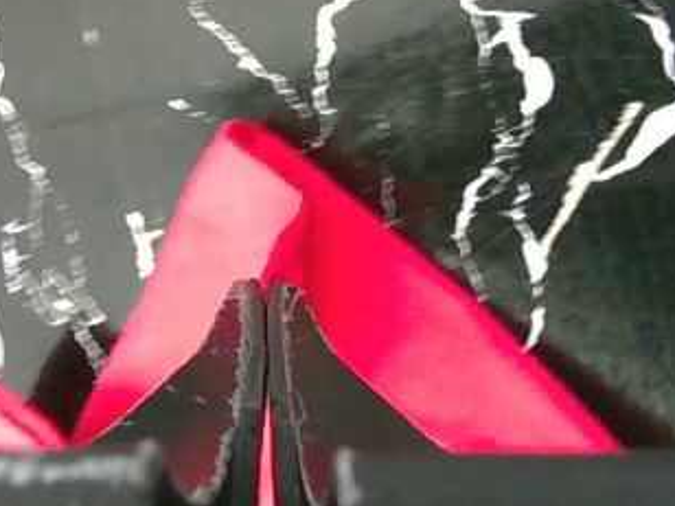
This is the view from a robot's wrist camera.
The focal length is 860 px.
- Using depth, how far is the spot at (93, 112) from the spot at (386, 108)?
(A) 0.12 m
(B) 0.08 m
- B
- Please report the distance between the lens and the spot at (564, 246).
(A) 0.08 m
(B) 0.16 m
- B
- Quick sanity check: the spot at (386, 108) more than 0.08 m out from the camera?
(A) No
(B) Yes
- B
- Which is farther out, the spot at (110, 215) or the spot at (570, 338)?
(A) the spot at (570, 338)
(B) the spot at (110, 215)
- B
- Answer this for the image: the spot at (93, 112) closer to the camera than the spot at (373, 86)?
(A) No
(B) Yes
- A
